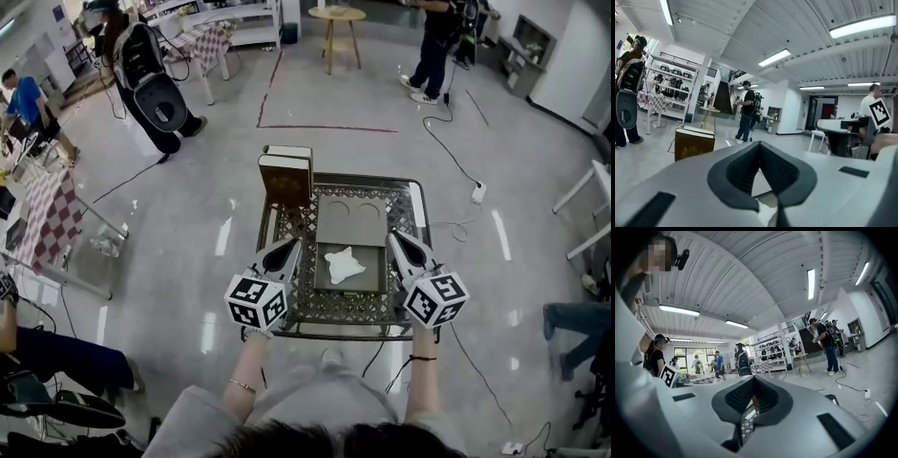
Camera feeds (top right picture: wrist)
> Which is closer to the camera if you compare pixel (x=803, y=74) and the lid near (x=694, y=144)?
the lid near (x=694, y=144)
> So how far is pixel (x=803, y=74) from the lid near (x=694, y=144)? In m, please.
4.094m
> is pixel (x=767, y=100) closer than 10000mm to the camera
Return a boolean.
true
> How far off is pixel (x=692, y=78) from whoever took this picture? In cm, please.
243.3cm
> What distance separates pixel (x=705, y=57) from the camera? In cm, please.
274.6cm
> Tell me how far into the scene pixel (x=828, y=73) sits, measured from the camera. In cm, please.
261.9cm
